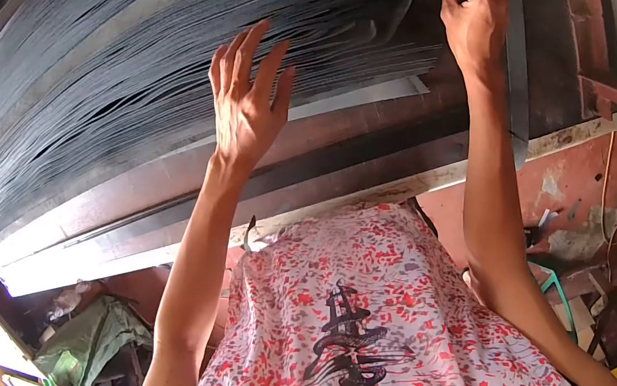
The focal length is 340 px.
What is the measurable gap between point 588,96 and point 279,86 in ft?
1.487

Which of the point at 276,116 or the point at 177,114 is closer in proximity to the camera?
the point at 276,116

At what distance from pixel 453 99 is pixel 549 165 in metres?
1.208

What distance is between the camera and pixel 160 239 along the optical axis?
24.24 inches

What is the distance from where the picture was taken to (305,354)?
9.60 inches

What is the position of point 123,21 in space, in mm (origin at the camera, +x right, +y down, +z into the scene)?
(-258, -228, 375)

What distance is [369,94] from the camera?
1.381ft

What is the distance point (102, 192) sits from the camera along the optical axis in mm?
565

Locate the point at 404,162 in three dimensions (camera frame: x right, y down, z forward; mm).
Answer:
(135, -42, 473)

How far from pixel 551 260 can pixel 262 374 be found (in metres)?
1.877

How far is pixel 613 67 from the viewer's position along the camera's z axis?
1.005 ft

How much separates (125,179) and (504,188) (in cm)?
57.7

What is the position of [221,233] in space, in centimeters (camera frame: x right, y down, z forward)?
(-10.1, 4.7, 38.7)

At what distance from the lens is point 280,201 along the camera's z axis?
1.684 feet

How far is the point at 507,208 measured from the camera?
1.090 feet

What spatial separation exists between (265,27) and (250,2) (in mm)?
50

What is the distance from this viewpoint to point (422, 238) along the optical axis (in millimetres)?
354

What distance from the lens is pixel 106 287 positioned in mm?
1835

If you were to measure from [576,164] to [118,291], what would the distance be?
2660mm
